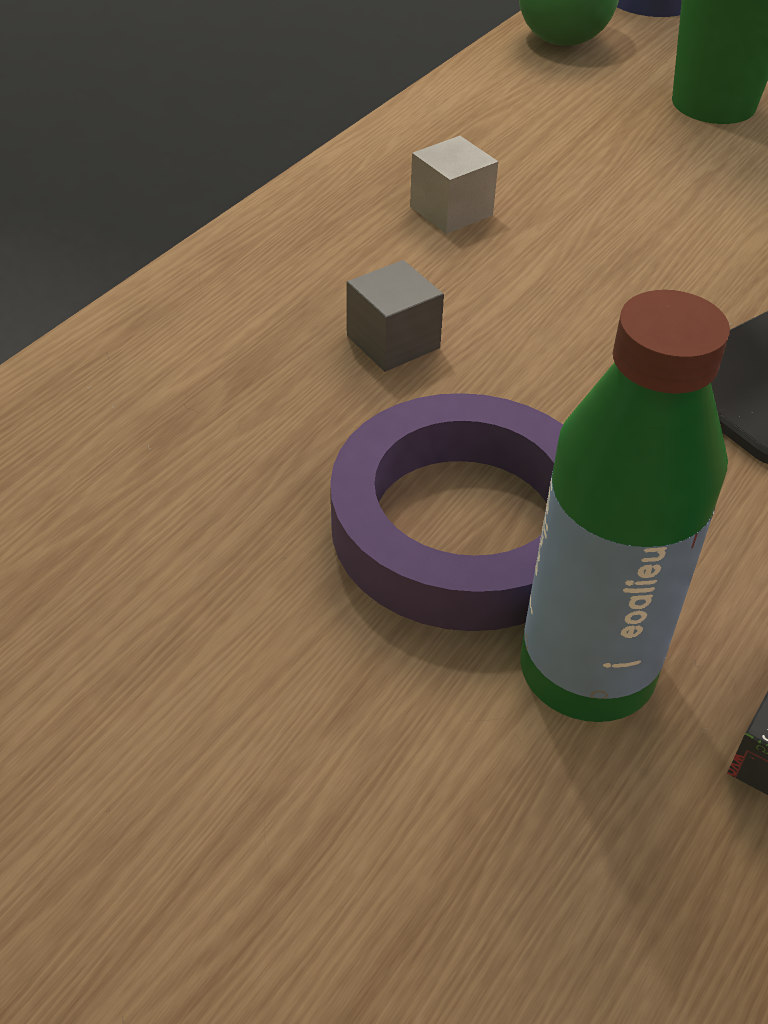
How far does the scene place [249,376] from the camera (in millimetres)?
547

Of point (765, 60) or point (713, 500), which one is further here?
point (765, 60)

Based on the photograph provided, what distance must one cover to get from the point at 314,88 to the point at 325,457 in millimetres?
1841

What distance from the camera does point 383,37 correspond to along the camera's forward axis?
233.1cm

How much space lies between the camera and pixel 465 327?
576mm

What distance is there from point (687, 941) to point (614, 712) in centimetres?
8.2

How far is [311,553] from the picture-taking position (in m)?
0.47

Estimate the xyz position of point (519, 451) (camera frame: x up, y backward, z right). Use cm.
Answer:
(2.6, -49.5, 5.8)

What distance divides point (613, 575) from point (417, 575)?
0.09m

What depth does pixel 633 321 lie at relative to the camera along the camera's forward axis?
1.051 ft

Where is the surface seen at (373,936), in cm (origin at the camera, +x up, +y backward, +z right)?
(-13.3, -36.4, -0.3)

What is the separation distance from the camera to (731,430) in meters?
0.52

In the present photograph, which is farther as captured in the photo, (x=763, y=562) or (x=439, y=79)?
(x=439, y=79)

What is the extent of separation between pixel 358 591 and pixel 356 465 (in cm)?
5.2

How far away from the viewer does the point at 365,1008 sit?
348 mm

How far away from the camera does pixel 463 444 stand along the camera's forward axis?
0.50 m

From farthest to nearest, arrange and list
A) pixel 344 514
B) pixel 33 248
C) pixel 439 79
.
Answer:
pixel 33 248 → pixel 439 79 → pixel 344 514
